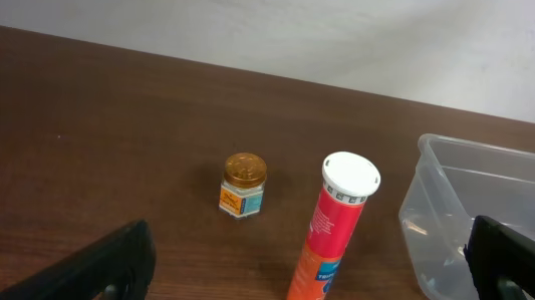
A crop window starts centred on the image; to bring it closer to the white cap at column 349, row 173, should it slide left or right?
right
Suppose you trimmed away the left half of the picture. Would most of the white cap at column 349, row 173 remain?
yes
